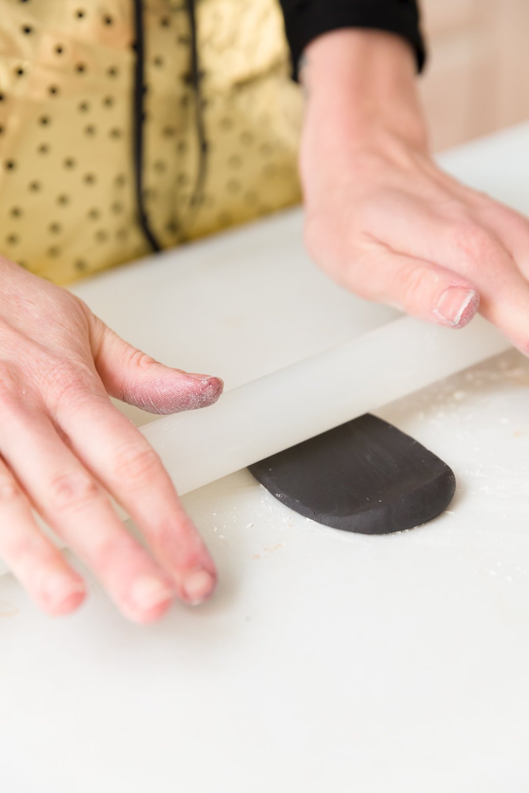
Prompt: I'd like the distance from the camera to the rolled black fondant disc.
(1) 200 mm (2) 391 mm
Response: 2

